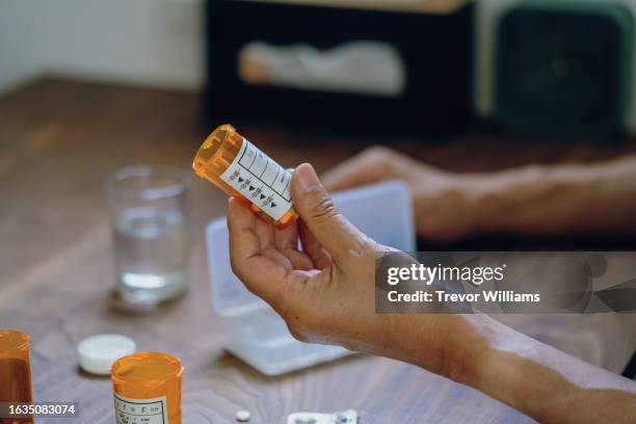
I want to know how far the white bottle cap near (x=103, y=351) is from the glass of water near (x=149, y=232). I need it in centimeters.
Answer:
Approximately 13.9 cm.
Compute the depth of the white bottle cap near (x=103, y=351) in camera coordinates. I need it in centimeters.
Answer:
About 97.4 cm.
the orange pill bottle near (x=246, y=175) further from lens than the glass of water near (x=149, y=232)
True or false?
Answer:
False.
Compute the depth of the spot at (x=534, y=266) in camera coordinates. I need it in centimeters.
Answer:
It's roughly 111.1 cm from the lens.
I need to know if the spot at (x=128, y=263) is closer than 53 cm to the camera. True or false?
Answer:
False.
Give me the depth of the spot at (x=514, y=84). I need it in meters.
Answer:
The depth is 1.423 m.
